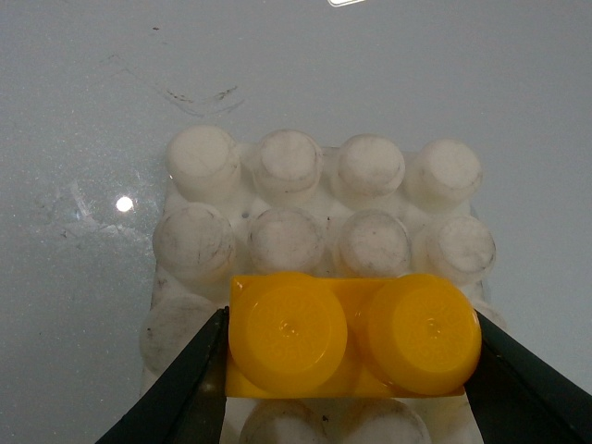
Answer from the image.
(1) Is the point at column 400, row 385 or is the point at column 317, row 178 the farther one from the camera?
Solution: The point at column 317, row 178 is more distant.
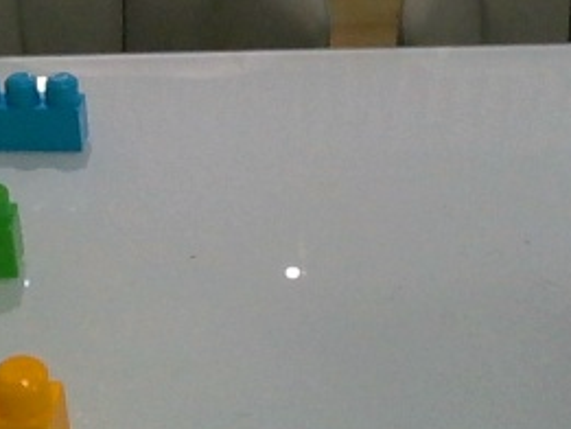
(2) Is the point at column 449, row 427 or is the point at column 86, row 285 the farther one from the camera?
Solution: The point at column 86, row 285 is more distant.
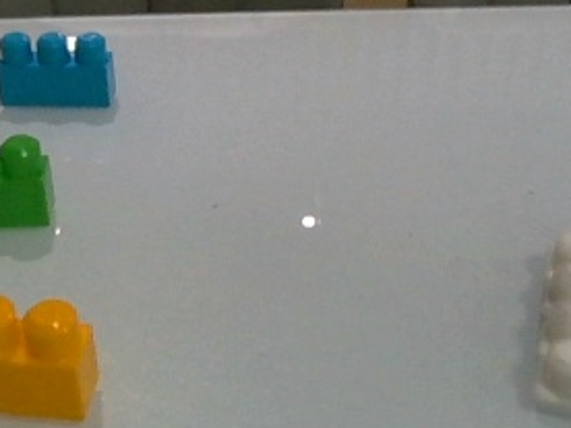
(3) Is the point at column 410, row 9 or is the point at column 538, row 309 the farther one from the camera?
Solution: The point at column 410, row 9 is more distant.
